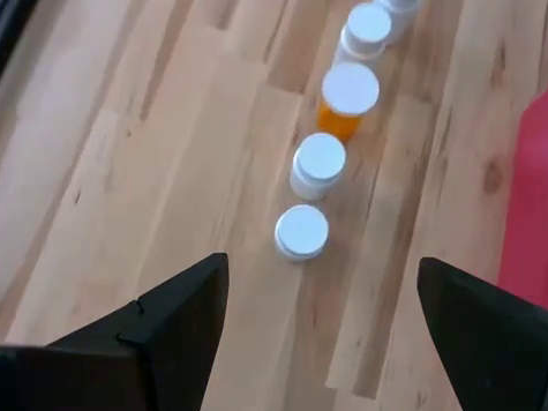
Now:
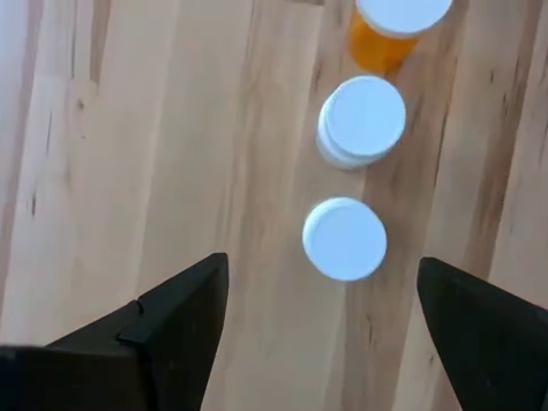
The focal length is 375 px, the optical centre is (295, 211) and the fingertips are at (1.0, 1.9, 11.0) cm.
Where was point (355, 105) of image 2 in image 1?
[317, 148]
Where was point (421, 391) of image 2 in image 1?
[349, 370]
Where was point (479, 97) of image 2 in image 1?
[399, 163]
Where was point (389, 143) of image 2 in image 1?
[338, 170]
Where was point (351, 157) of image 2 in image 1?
[311, 180]
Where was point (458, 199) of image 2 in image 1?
[382, 228]
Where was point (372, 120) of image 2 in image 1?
[326, 158]
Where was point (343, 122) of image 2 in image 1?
[309, 156]
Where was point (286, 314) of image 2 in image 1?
[254, 297]
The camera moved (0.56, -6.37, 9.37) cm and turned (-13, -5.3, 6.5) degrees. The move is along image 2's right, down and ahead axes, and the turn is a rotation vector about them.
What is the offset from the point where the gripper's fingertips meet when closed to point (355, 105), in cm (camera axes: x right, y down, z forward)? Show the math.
In image 1: (317, 148)
Lens distortion: small
With the camera's turn undone = (317, 148) rotated by (13, 5.3, -6.5) degrees = (342, 50)
Shift in y = 50 - 105 = -55 px
Pixels from centre = 50 - 211 = -161 px
Depth = (focal length * move down - pixels from centre * move ahead) / shift = (375 * (-6.37) - (-161) * 9.37) / (-55) = (-2388.75 - (-1508.57)) / (-55) = -880.18 / (-55) = 16.0 cm
Right of the camera = (x - centre x) * depth / focal length = (355 - 295) * 16.0 / 375 = 2.6 cm
Down from the camera = (y - centre y) * depth / focal length = (105 - 211) * 16.0 / 375 = -4.5 cm
From the fingertips = (right, down, depth) - fingertips = (2.6, -4.5, 16.0) - (1.0, 1.9, 11.0) = (1.6, -6.4, 5.0) cm
Would closing now pinch that exact spot? no
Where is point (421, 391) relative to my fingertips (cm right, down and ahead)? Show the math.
In image 1: (349, 370)
Lens distortion: small
With the camera's turn undone = (349, 370) rotated by (13, 5.3, -6.5) degrees = (393, 271)
Shift in y = 271 - 391 = -120 px
Pixels from centre = 271 - 211 = 60 px
Depth = (focal length * move down - pixels from centre * move ahead) / shift = (375 * (-6.37) - 60 * 9.37) / (-120) = (-2388.75 - 562.2) / (-120) = -2950.95 / (-120) = 24.6 cm
Right of the camera ~ 8.3 cm
Down from the camera ~ 12.0 cm
From the fingertips = (right, down, depth) - fingertips = (8.3, 12.0, 24.6) - (1.0, 1.9, 11.0) = (7.3, 10.1, 13.6) cm
Would closing now pinch that exact spot? no
